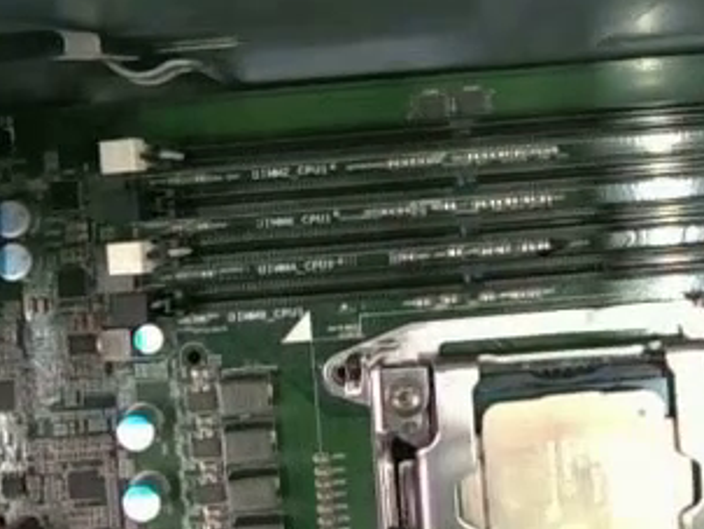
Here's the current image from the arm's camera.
Input: Depth estimate for the cpu near x=576, y=485, please. Report lengths in metres.
Output: 0.199 m.
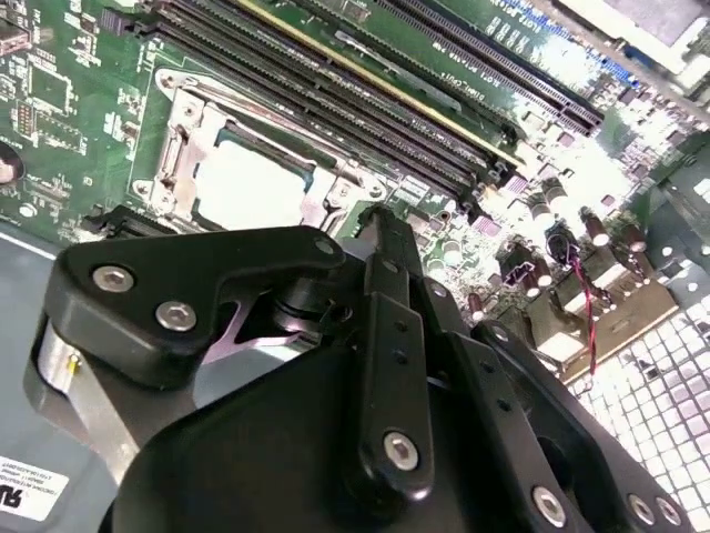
Input: Depth estimate for the cpu near x=250, y=184, please. Report lengths in metres.
Output: 0.190 m.
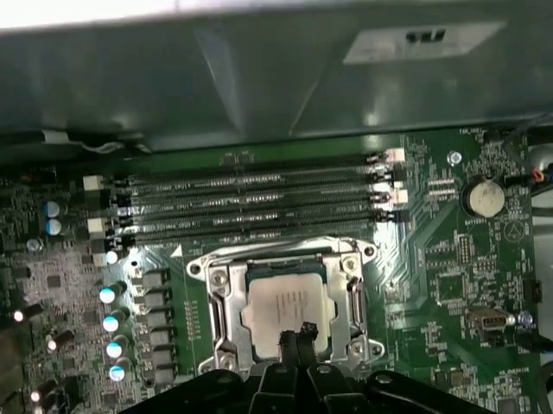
Input: Depth estimate for the surface at x=507, y=101, please. Report lengths in metres.
Output: 0.143 m.
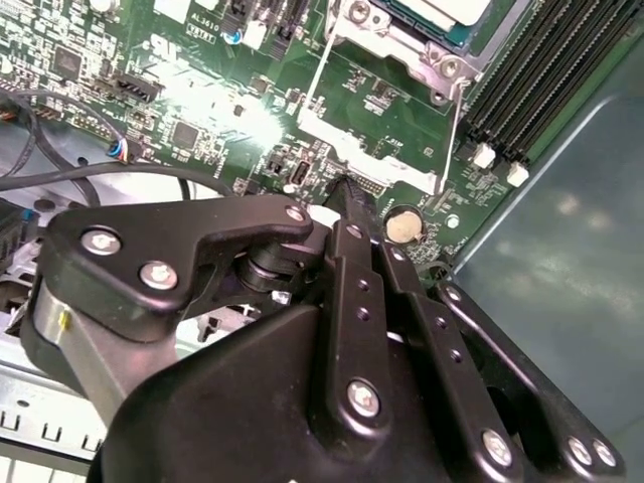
Input: Depth estimate for the surface at x=326, y=252, please. Report lengths in metres.
Output: 0.119 m.
